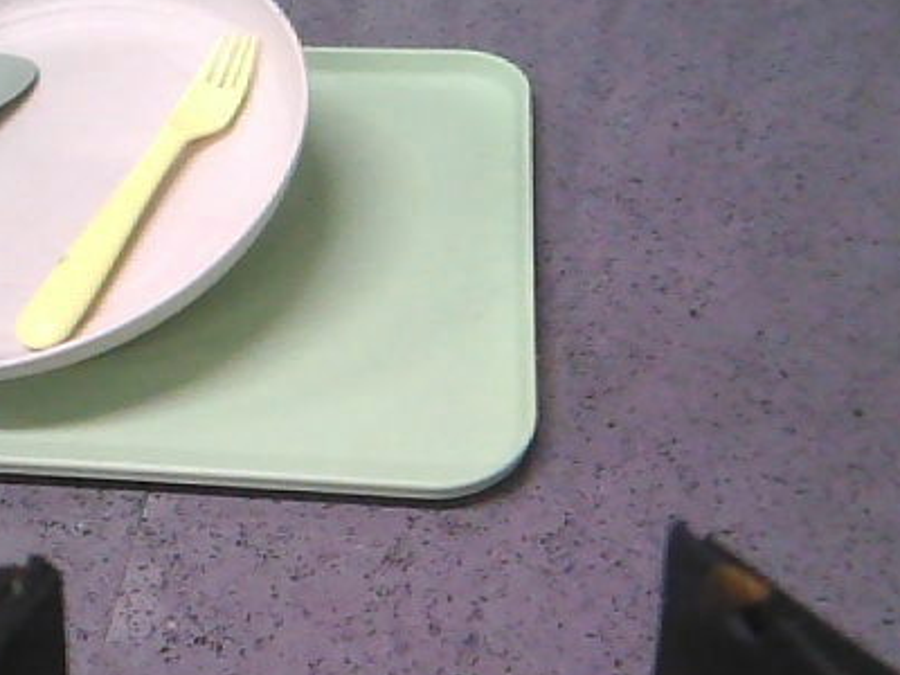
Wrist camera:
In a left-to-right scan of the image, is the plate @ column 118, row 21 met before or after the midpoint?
before
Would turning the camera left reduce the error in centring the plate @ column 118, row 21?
yes
